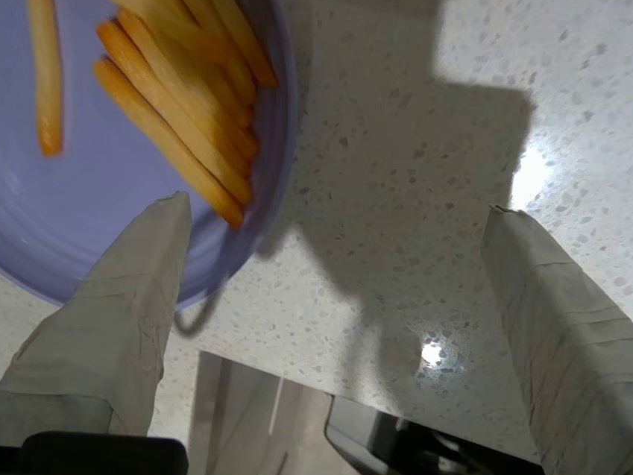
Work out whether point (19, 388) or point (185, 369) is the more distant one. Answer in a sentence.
I'd go with point (185, 369).

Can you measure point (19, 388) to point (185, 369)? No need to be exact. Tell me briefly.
Somewhere around 0.20 meters.

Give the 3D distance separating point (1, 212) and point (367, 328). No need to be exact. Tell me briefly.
0.19 meters

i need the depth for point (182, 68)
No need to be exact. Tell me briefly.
Estimated at 0.20 meters.

